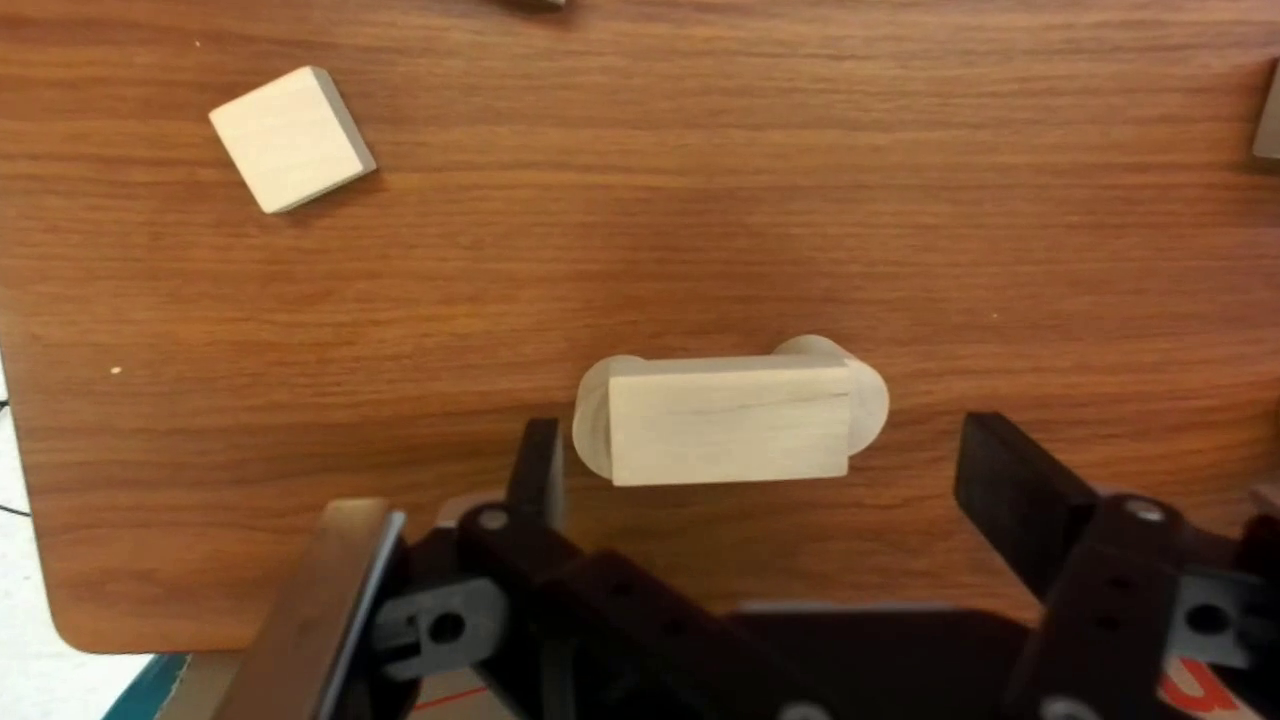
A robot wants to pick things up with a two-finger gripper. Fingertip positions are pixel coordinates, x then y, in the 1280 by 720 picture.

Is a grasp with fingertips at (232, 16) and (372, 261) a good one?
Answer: Yes

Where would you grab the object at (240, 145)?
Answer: [[221, 184], [391, 102]]

